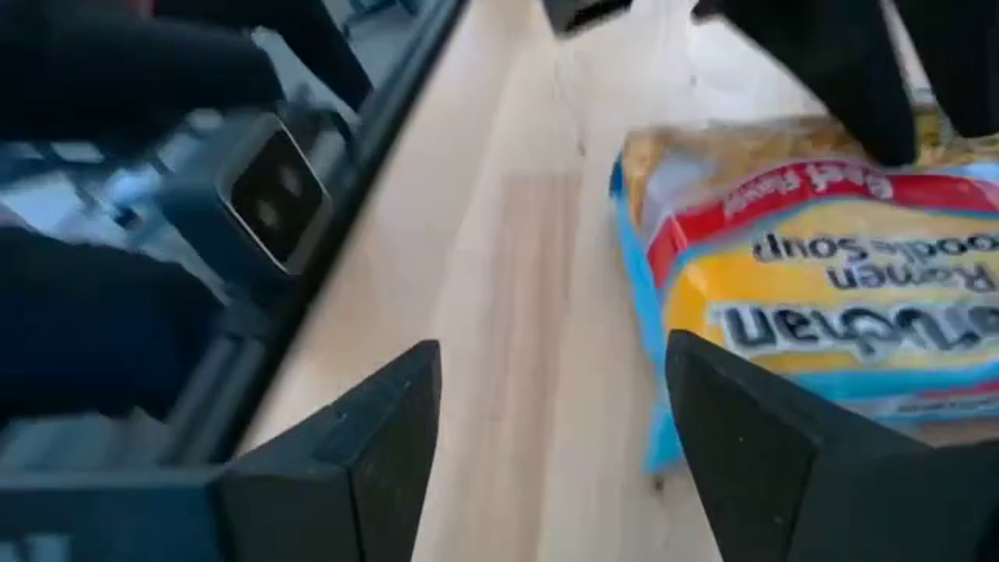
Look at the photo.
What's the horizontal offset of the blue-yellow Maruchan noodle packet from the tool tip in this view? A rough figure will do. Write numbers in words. seven centimetres to the right
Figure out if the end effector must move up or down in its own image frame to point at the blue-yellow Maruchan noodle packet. up
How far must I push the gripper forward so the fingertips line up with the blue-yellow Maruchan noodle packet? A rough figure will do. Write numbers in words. three centimetres
